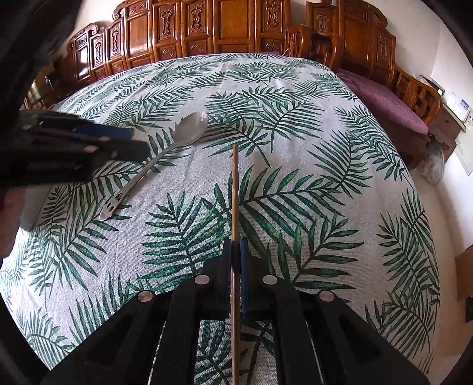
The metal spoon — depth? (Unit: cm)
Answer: 19.3 cm.
